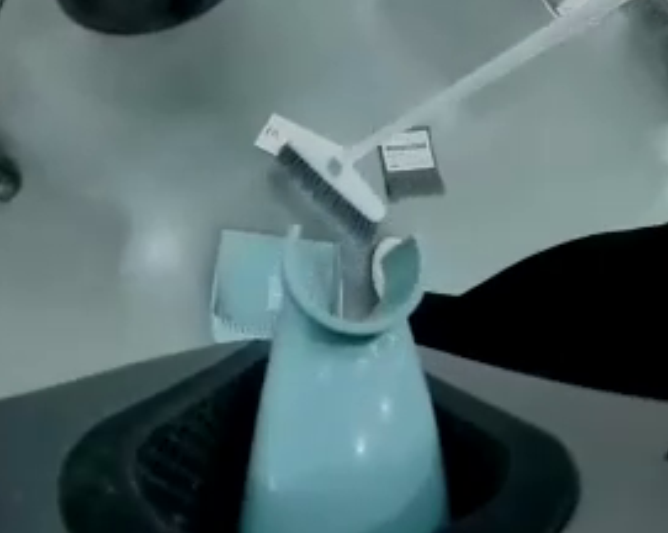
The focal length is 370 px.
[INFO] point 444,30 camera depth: 35.6 inches
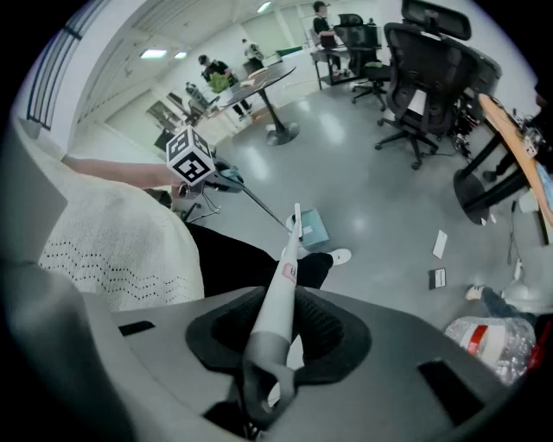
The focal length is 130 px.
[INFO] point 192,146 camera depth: 6.8 inches
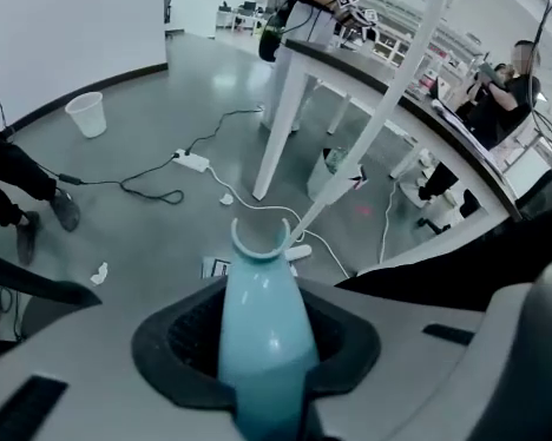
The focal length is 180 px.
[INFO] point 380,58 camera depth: 151.6 inches
